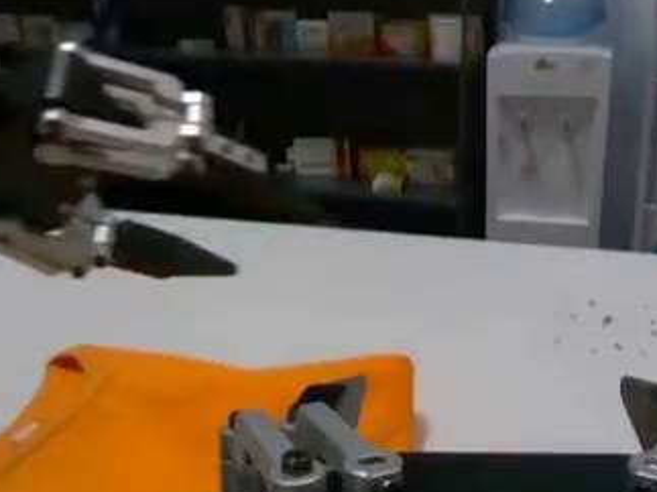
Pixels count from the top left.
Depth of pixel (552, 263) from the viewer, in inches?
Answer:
about 25.9 in
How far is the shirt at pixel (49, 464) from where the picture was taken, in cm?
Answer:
about 42.6 cm
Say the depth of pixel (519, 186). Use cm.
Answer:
about 166.4 cm
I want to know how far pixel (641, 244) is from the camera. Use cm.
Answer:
about 167.0 cm
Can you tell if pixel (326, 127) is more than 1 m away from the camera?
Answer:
yes
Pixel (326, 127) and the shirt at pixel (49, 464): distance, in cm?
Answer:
about 185.1 cm
